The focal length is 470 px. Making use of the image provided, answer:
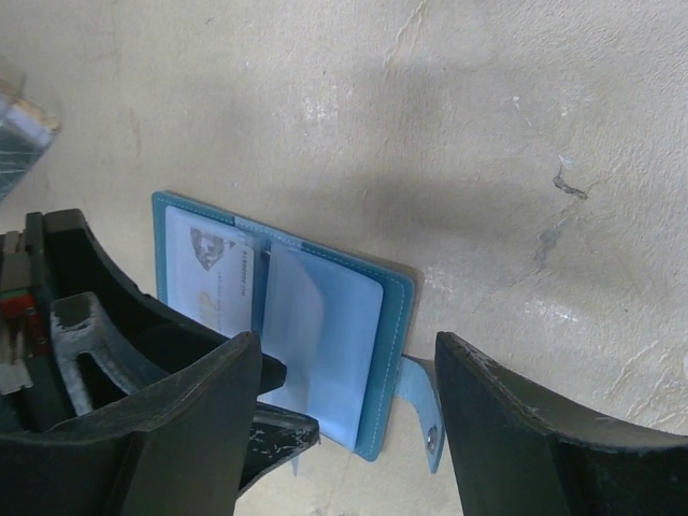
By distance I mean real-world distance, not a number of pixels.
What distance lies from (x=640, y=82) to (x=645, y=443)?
0.128 m

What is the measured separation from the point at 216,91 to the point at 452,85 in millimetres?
117

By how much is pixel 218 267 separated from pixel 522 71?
0.167 meters

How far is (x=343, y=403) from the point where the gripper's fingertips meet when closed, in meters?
0.093

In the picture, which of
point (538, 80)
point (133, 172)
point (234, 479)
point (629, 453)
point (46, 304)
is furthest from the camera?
point (133, 172)

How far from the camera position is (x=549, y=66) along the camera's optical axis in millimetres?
155

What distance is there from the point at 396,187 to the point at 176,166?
129 millimetres

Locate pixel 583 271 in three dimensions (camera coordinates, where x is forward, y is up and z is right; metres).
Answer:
(0.167, -0.005, 0.087)

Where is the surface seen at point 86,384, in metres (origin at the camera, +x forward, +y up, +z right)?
(0.135, -0.037, -0.074)

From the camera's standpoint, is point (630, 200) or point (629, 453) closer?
point (629, 453)

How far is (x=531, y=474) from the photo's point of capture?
67mm

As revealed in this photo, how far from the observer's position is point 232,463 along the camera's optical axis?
110 mm

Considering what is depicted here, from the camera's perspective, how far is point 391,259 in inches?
8.08

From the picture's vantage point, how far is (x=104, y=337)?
0.126 meters

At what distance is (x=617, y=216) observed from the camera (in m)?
0.157

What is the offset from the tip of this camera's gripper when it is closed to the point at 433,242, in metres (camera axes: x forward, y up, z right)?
(0.045, 0.035, 0.037)

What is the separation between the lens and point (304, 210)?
22.1 cm

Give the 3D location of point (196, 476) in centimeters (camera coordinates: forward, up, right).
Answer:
(8.5, -4.0, -2.7)

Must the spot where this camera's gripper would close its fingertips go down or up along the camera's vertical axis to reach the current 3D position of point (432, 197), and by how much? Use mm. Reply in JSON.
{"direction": "up", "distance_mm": 53}

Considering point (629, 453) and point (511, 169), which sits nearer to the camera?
point (629, 453)

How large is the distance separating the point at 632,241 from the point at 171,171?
8.75 inches

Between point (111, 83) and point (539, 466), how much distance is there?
28.3cm

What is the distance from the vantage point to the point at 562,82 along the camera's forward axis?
0.507ft

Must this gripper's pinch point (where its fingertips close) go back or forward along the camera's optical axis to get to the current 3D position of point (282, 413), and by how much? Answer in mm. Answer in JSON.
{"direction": "forward", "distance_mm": 36}

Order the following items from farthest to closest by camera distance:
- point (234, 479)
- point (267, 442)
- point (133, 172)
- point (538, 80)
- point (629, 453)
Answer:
point (133, 172), point (267, 442), point (538, 80), point (234, 479), point (629, 453)

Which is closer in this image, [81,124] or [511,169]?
[511,169]

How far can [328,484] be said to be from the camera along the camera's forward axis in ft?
0.874
